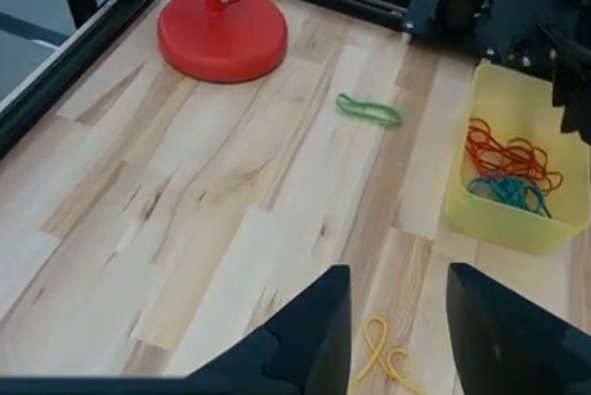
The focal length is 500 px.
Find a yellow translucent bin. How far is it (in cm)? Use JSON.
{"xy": [511, 96], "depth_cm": 62.2}
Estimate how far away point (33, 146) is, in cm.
46.8
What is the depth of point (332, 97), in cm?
57.2
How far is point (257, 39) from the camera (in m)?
0.57
